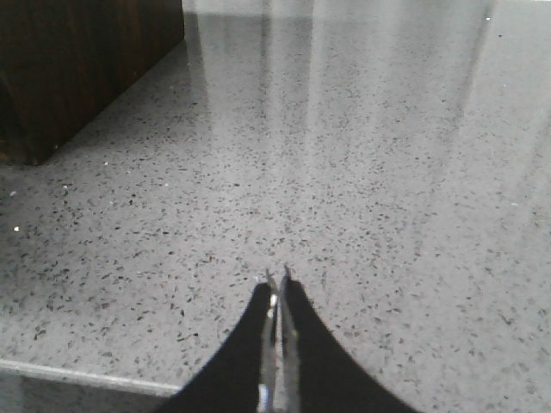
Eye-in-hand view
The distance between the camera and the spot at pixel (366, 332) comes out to 16 centimetres.
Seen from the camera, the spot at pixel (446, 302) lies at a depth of 17 centimetres.
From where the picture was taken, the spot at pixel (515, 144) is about 28 centimetres away.
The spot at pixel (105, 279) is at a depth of 18 centimetres.
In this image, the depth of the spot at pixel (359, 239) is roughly 20 centimetres.
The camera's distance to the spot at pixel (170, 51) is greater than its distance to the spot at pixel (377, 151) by 14 centimetres.
